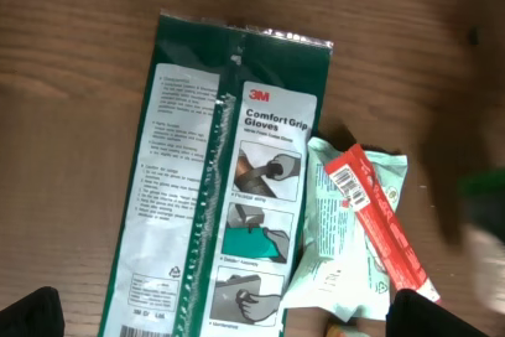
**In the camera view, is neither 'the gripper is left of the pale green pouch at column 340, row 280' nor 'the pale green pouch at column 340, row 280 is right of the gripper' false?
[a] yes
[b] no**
a

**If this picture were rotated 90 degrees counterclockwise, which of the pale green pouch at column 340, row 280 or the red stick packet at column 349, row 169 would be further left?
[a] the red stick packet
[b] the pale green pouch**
a

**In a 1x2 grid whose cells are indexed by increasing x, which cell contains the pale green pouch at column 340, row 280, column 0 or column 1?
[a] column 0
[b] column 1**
b

